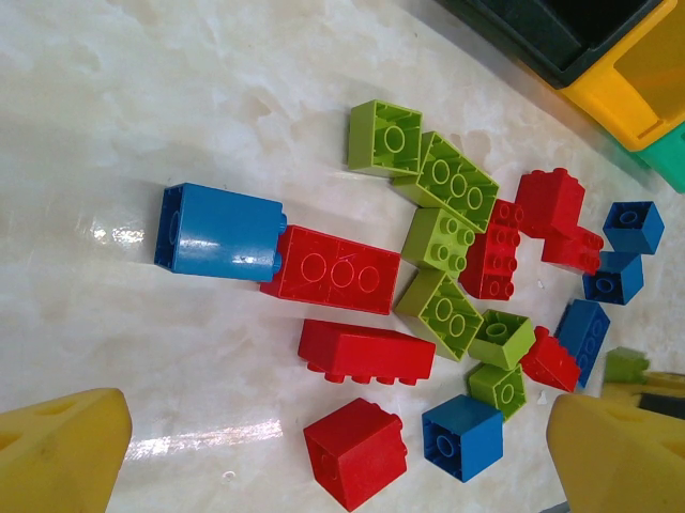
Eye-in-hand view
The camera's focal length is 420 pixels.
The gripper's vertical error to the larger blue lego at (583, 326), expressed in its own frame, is 12 centimetres down.
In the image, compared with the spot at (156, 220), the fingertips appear lower.
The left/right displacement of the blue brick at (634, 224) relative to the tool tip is 26 centimetres to the right.
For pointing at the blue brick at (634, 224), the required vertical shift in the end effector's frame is down.
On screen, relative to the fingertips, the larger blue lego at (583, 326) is higher.
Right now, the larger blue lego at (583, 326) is 31 centimetres from the gripper tips.
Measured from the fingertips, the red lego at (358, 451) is 12 centimetres away.
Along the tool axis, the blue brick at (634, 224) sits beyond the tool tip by 28 centimetres.
